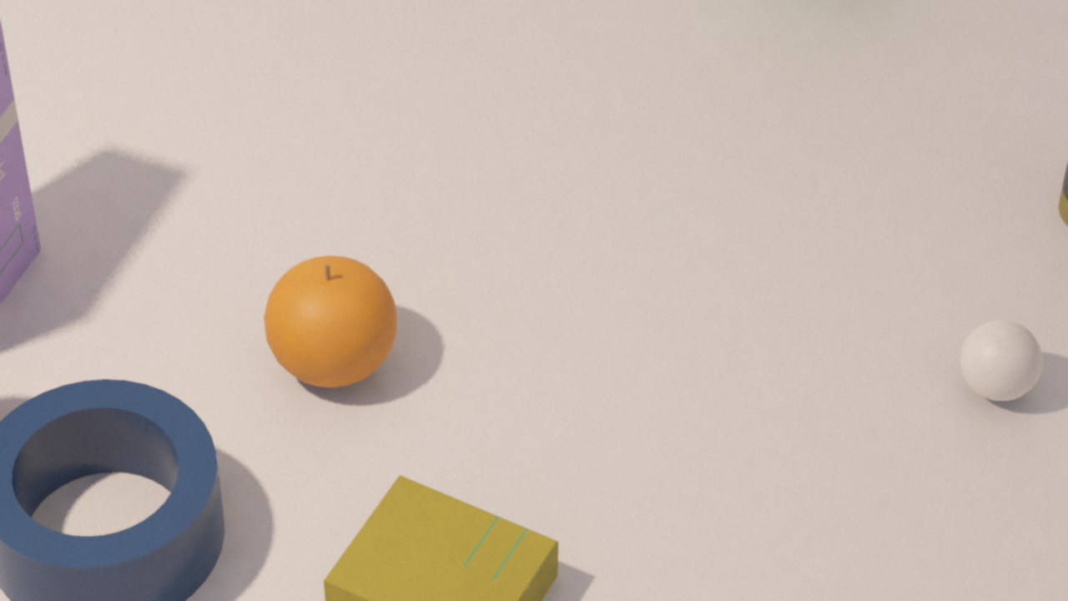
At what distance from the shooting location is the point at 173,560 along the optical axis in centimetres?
123.2

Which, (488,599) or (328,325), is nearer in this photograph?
(488,599)

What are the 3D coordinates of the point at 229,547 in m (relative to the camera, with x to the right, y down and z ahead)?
(-0.143, 0.116, 1.279)

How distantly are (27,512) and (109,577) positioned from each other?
0.278 ft

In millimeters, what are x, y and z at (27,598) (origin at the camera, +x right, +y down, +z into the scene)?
(-231, 136, 1242)

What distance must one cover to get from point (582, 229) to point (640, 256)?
36 mm

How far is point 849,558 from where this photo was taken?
1.279m

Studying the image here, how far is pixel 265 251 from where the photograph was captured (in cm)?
141.1

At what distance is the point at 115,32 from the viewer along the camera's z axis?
152.5cm

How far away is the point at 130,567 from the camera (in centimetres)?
121.7

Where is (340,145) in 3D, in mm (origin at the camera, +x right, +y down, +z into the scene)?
(-104, -83, 1465)

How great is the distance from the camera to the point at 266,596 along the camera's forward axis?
126.1 centimetres

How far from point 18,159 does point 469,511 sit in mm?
297

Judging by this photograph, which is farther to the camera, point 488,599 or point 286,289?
point 286,289

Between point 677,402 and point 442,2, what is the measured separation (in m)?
0.323

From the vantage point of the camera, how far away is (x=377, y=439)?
4.349ft

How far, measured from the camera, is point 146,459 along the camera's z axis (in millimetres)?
1296

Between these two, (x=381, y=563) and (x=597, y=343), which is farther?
(x=597, y=343)

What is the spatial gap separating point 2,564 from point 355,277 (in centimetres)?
21.9

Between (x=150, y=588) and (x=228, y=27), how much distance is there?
409 millimetres

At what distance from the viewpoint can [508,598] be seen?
122.7 centimetres
